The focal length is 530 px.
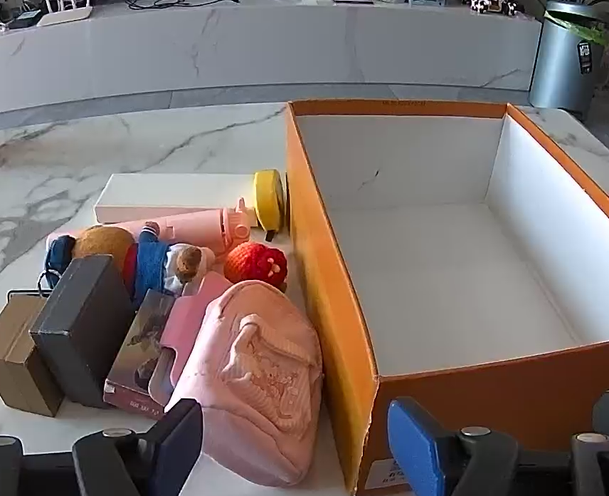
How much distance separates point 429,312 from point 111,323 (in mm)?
237

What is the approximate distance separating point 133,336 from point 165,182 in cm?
20.5

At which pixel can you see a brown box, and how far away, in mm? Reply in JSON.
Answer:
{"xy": [16, 363], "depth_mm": 281}

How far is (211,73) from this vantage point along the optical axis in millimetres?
1794

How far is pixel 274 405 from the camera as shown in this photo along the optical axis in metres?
0.272

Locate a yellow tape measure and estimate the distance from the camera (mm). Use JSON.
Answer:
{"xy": [269, 195], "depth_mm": 459}

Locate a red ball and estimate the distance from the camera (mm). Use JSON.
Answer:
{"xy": [257, 263], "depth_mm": 383}

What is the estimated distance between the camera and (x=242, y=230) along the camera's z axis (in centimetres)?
42.6

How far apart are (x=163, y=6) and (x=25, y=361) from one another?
1694mm

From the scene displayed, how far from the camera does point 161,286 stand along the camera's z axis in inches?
14.47

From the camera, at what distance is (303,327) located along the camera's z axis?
0.331 m

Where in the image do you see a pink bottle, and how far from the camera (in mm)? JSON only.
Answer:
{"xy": [183, 227], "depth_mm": 421}

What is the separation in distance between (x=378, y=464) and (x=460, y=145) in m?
0.328

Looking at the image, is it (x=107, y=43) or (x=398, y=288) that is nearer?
(x=398, y=288)

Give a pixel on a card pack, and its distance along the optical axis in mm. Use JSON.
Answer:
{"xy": [140, 355], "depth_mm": 319}

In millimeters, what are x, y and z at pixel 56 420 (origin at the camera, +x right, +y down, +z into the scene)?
(-166, 114, 314)

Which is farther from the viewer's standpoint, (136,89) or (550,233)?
(136,89)

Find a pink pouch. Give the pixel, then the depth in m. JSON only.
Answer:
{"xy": [257, 377], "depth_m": 0.268}

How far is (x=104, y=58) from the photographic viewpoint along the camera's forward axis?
169.2 cm

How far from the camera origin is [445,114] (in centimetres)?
46.2

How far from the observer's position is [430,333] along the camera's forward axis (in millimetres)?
390

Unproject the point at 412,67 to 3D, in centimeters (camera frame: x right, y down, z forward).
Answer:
(40.1, -67.6, 187.8)
